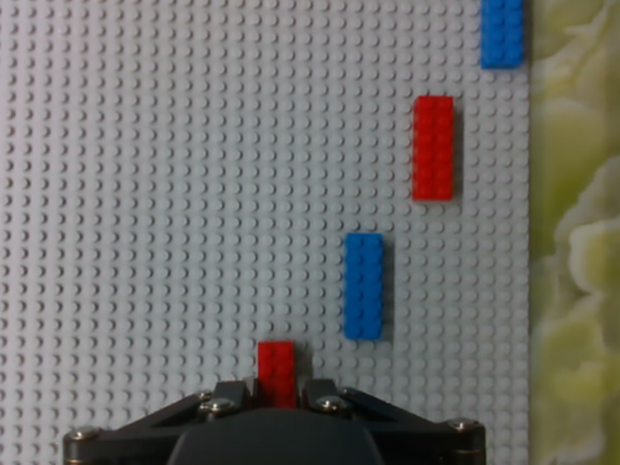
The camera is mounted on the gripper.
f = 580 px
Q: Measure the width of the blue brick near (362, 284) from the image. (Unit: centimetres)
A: 1.7cm
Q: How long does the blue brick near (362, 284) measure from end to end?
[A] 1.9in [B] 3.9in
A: A
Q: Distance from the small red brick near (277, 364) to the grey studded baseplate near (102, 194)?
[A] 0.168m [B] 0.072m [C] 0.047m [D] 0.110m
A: D
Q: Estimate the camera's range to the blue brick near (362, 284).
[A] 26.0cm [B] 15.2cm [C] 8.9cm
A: A
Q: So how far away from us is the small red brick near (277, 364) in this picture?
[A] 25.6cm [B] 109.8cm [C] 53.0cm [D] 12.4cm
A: A
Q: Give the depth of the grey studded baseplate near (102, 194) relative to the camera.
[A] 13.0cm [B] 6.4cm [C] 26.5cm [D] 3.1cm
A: C
